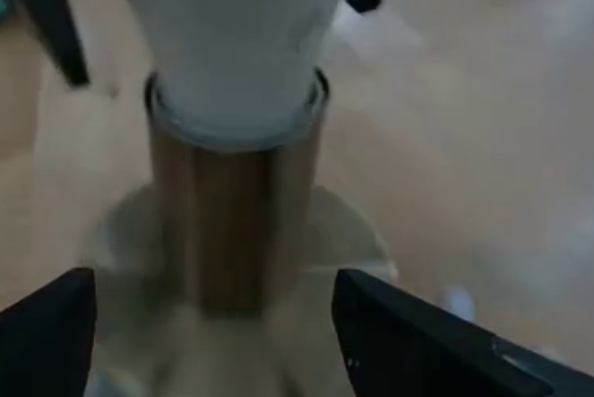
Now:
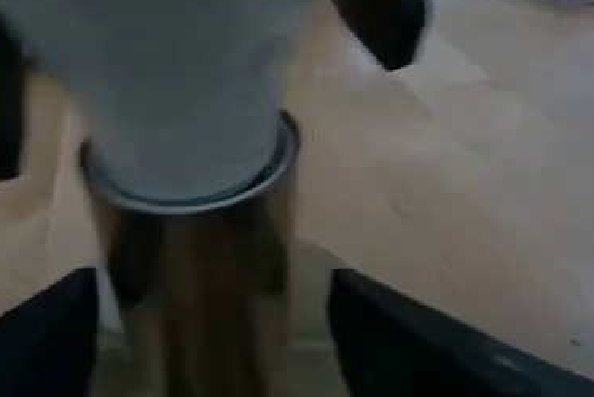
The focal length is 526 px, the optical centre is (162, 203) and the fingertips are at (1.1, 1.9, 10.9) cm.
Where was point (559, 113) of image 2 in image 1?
[483, 76]
